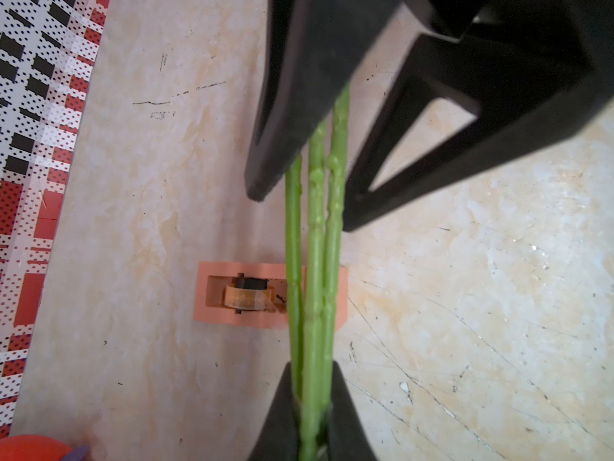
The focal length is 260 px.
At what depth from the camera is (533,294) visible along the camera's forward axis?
183mm

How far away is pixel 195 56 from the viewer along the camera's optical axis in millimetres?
325

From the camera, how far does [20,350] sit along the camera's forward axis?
368mm

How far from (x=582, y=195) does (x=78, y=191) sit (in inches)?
21.22

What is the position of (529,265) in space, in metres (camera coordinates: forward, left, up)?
(0.186, -0.162, -0.024)

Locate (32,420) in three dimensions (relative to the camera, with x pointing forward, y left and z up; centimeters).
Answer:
(32.0, 33.3, -21.5)

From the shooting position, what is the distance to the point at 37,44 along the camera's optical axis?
36.4 centimetres

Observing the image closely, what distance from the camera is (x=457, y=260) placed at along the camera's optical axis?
0.661 feet

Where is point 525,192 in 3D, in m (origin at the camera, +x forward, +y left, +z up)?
(0.193, -0.166, 0.027)

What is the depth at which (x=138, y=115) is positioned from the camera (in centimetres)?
34.1

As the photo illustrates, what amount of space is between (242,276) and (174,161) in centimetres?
19.3

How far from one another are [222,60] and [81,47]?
0.923ft

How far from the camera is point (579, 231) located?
180 mm

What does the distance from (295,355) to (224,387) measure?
0.735 feet

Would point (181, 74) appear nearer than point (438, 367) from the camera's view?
No

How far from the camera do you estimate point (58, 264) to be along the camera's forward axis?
34.8 cm

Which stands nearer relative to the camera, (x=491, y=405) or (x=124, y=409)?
(x=491, y=405)

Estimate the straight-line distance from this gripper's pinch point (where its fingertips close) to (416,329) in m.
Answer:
0.139

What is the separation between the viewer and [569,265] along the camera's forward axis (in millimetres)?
179

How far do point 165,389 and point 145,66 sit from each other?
14.87 inches

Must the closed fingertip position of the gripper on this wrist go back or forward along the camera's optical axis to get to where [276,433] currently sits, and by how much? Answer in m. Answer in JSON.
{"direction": "back", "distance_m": 0.033}

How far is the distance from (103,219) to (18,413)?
249mm

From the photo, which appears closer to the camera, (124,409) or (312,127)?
(312,127)

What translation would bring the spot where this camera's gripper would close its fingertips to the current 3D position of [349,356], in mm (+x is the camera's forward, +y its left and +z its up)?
(120, -34, -49)

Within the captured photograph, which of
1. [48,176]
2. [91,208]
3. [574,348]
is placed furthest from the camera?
[48,176]

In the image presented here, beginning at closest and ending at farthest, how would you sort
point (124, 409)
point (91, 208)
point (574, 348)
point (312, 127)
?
point (312, 127) → point (574, 348) → point (124, 409) → point (91, 208)

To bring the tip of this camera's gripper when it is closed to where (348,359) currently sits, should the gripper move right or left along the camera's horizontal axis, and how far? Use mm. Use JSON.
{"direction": "right", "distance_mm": 33}
